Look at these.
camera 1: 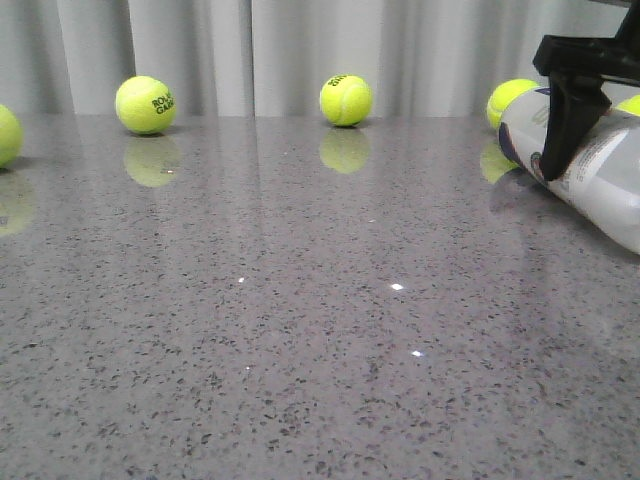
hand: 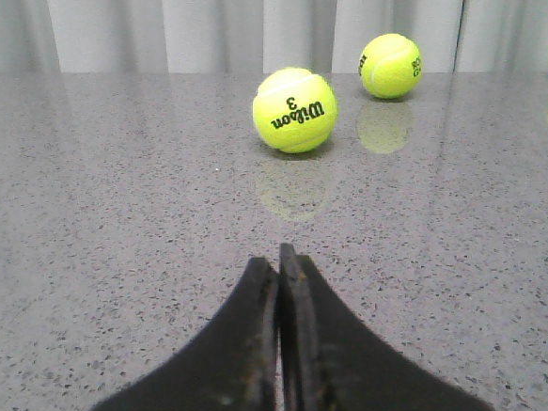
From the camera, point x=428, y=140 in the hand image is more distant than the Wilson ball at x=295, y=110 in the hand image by 0.055 m.
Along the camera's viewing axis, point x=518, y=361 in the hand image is 0.192 m out.
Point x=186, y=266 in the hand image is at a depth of 0.257 m.
